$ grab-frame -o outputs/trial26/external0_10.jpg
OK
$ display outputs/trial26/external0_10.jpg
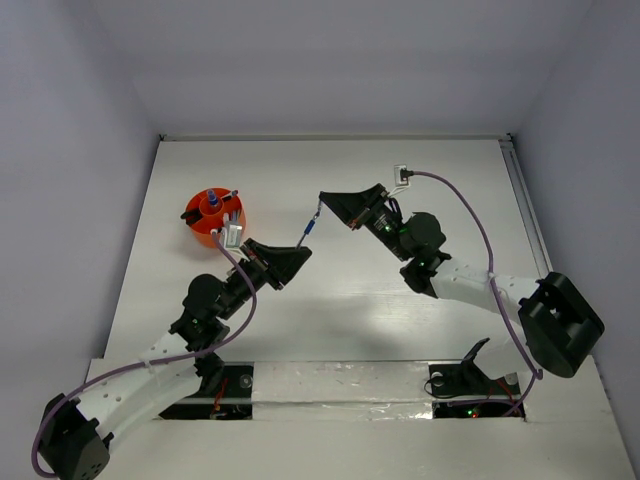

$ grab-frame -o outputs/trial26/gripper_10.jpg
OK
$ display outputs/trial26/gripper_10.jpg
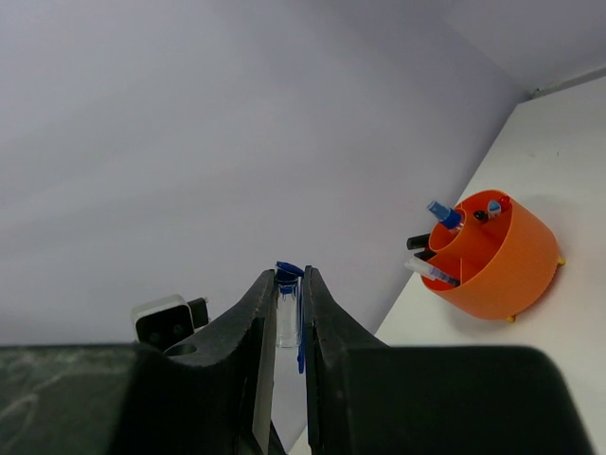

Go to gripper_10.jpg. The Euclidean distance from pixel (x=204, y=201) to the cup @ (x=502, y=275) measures 48.2 cm.
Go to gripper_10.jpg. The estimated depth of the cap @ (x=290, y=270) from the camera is 15.2 cm.
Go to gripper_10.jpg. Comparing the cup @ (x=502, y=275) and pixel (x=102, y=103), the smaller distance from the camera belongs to the cup @ (x=502, y=275).
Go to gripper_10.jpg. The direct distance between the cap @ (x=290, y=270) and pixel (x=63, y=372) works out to 12.1 cm.
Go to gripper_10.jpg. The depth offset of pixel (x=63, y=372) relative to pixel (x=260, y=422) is -5.5 cm.
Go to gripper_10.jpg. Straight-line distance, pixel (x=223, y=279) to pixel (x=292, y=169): 23.5 cm.
